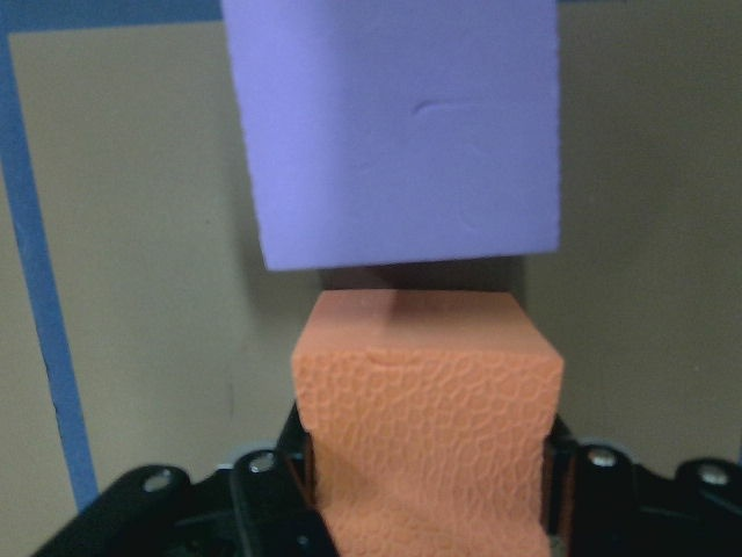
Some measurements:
I need the offset from my fingertips to the orange block at pixel (429, 388) along my own left/right, up/down and forward/back axes.
Options: 0 mm right, 20 mm down and 32 mm back | 0 mm right, 20 mm up and 32 mm back
0 mm right, 20 mm up and 32 mm back
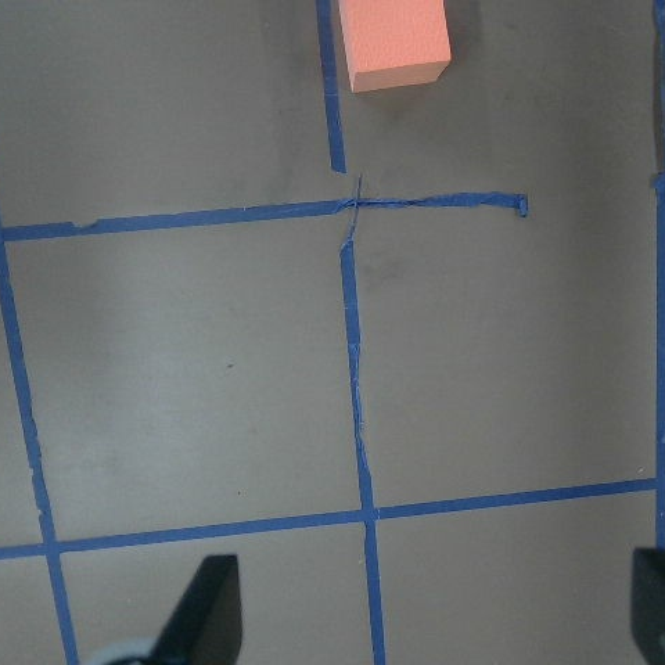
I need the offset from my fingertips to the orange block at pixel (395, 38) along my own left/right, up/down and forward/back axes.
Options: 7 mm left, 213 mm down and 252 mm forward | 7 mm left, 213 mm up and 252 mm forward
7 mm left, 213 mm up and 252 mm forward
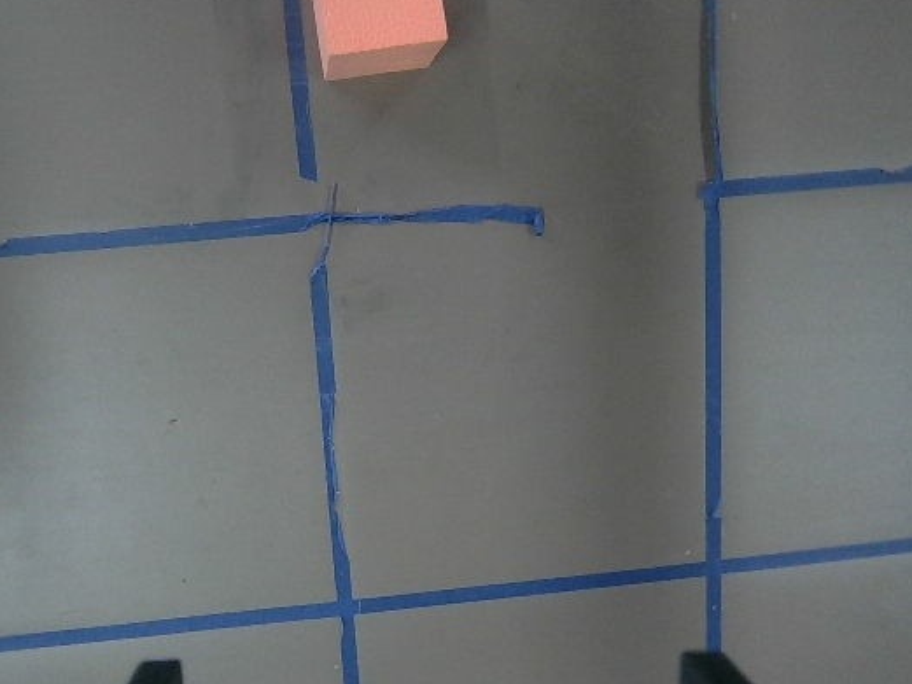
I need the offset from my fingertips to the orange block at pixel (380, 7) along my own left/right, up/down and forward/back axes.
Options: 7 mm left, 215 mm down and 260 mm forward | 7 mm left, 215 mm up and 260 mm forward
7 mm left, 215 mm up and 260 mm forward
